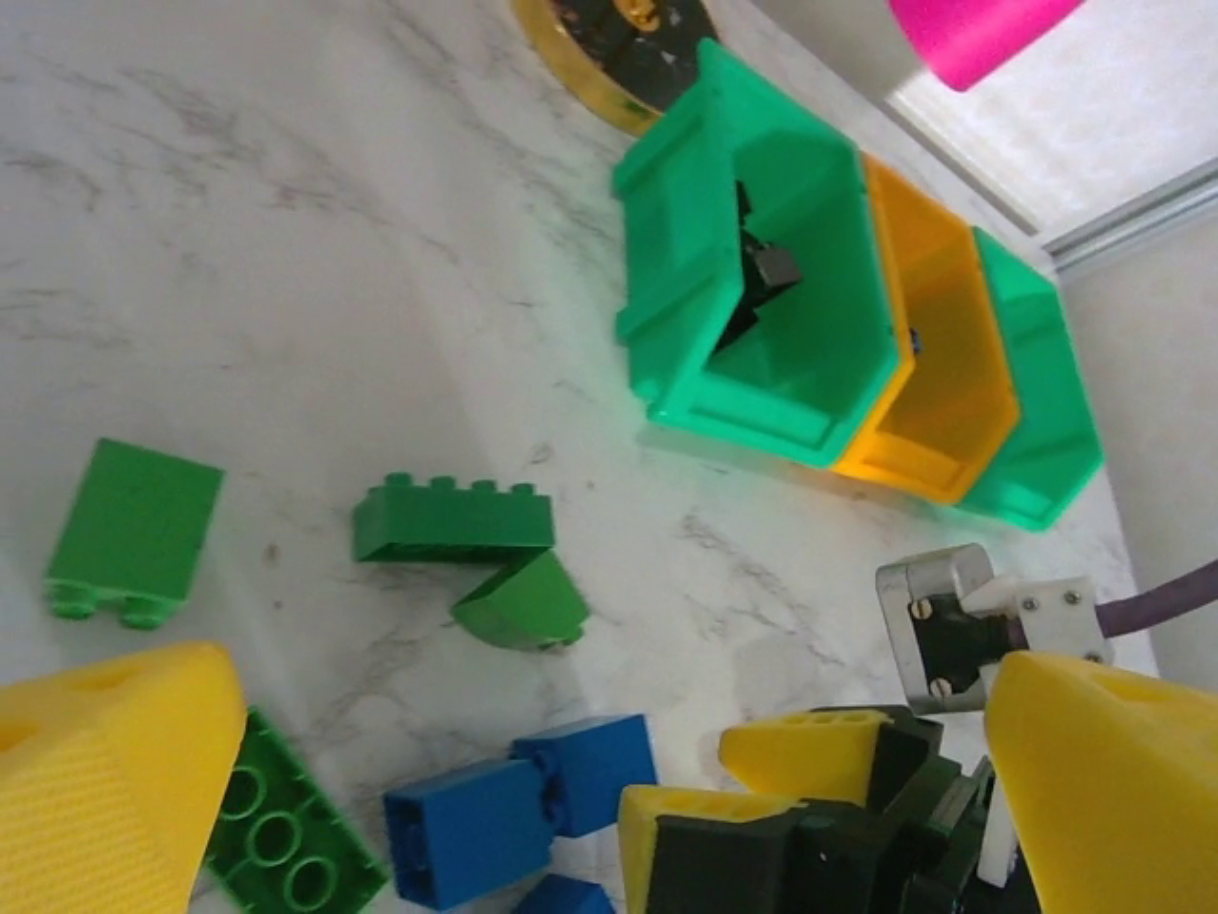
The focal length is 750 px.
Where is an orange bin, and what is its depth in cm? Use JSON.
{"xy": [944, 414], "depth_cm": 46.4}
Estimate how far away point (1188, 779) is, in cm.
6.7
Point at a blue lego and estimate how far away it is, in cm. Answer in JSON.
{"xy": [590, 760], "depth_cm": 24.9}
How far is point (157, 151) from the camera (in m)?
0.256
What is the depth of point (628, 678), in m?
0.308
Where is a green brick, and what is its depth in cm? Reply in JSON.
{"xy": [134, 534], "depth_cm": 19.0}
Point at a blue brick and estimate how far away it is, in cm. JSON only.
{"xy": [471, 833], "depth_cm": 21.8}
